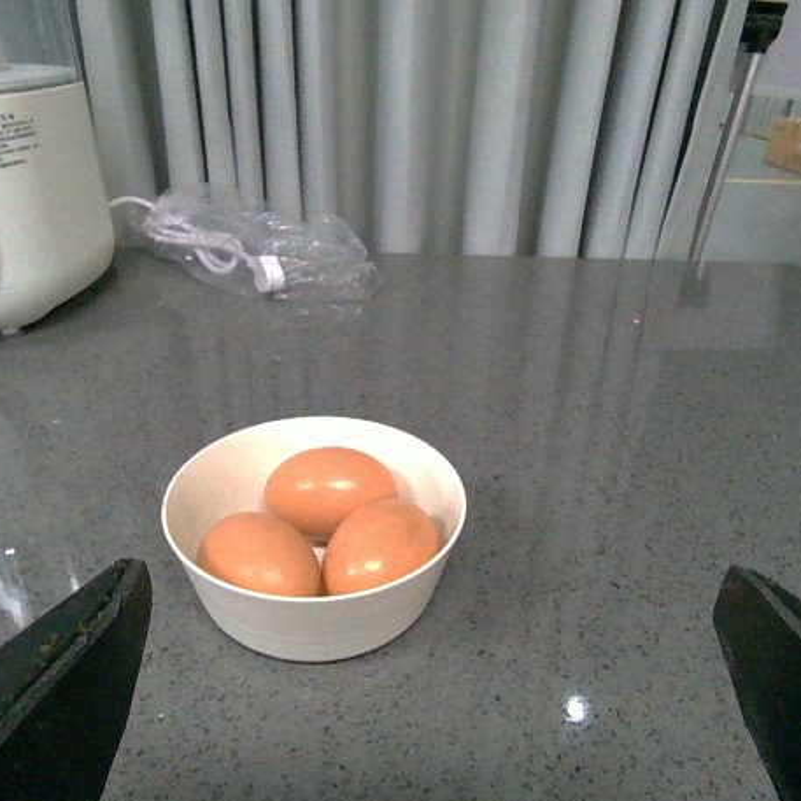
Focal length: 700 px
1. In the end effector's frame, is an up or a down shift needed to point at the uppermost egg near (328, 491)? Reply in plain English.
In the gripper's own frame, pointing straight at the uppermost egg near (328, 491) requires the gripper to move down.
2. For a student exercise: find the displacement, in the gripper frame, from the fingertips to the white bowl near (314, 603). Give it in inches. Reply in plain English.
Looks like 1.0 inches to the left, 3.7 inches down and 3.7 inches forward.
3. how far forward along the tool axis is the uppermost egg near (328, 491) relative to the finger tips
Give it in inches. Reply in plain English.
6.5 inches ahead.
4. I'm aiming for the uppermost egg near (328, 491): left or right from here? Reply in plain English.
My answer: left.
